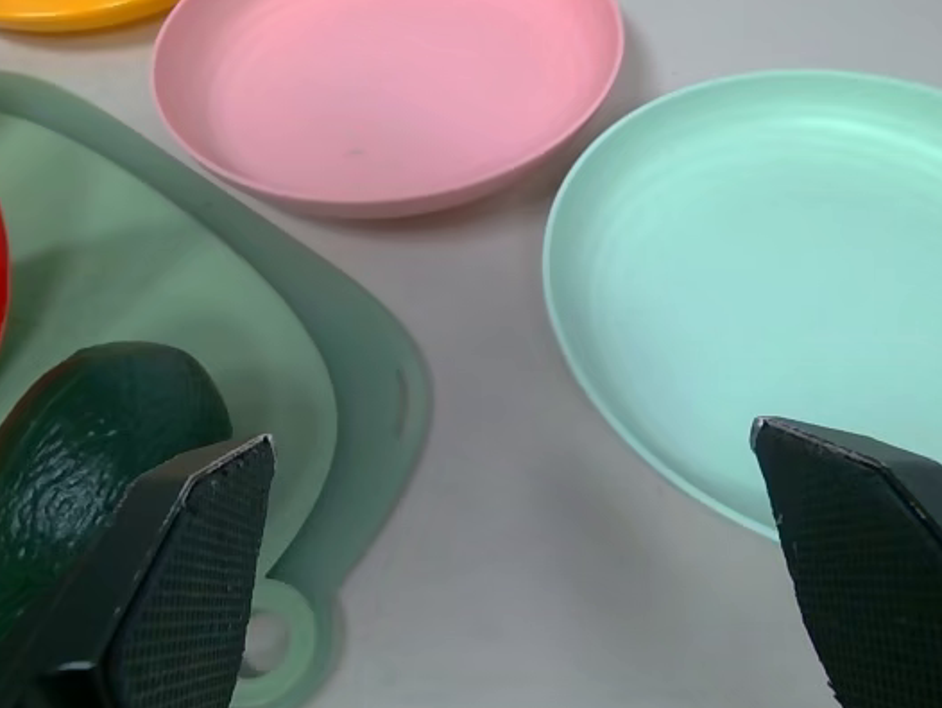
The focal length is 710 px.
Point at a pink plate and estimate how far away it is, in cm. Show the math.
Location: (355, 99)
Endpoints: (156, 99), (602, 99)
Span in pixels = 602 - 156 = 446 px
Actual span ≈ 17.4 cm
Depth = focal length × actual span / span in pixels = 710 × 17.4 / 446 = 27.7 cm
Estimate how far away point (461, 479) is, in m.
0.208
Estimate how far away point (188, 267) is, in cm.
25.6
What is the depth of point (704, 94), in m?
0.249
